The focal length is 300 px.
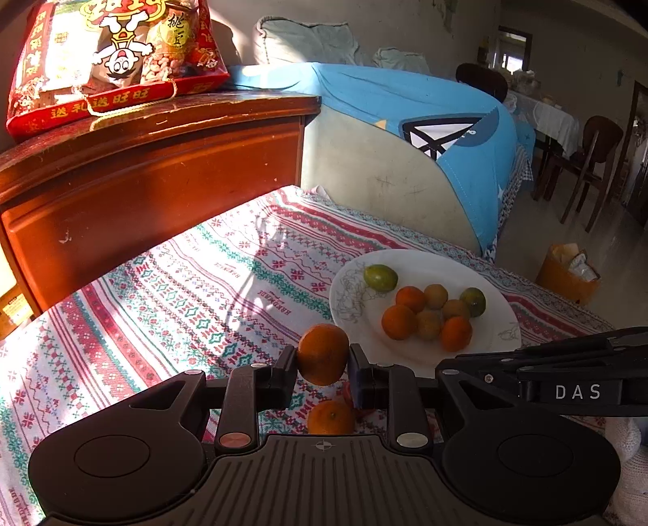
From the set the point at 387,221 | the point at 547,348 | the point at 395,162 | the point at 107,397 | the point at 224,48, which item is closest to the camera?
the point at 547,348

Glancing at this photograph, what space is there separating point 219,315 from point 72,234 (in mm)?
180

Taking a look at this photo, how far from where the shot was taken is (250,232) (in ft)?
1.22

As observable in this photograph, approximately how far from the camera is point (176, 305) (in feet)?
0.85

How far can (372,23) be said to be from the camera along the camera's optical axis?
2.786 ft

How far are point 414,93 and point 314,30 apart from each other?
604mm

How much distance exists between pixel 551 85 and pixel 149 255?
4.49 metres

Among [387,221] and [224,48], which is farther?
[224,48]

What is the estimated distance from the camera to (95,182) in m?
0.22

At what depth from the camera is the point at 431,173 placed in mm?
371

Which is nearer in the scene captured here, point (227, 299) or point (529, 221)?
point (227, 299)

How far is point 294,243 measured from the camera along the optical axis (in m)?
0.37

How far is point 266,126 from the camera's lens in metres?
0.38

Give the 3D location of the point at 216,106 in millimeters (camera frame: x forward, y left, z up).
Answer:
(281, 121, 192)

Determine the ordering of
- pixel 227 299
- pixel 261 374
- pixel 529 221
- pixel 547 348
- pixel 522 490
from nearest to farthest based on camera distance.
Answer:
pixel 522 490
pixel 261 374
pixel 547 348
pixel 227 299
pixel 529 221

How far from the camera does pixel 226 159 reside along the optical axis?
35.1cm

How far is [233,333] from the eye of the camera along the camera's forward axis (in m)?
0.25

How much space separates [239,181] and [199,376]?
13.70 inches

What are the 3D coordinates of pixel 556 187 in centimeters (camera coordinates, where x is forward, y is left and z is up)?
(204.3, -207.9, 83.0)

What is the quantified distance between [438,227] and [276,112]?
0.27 meters

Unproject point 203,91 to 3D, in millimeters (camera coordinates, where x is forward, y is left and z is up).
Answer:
(452, 228, 353)

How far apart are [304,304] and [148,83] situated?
426 millimetres

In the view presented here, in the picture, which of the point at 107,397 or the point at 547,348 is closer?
the point at 547,348
